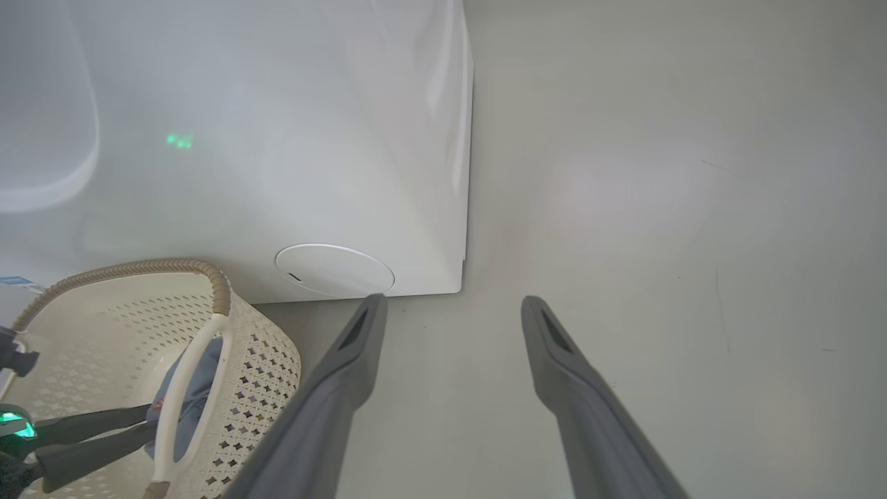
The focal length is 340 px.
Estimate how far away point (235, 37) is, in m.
0.135
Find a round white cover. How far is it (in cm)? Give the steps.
Location: (335, 269)
Edge pixels: (278, 252), (389, 289)
Span in pixels = √((389 - 278)² + (289 - 252)²) = 117 px
Actual span ≈ 10.3 cm
Depth = focal length × actual span / span in pixels = 340 × 10.3 / 117 = 29.9 cm
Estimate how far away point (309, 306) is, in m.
0.397
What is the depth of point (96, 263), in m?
0.327
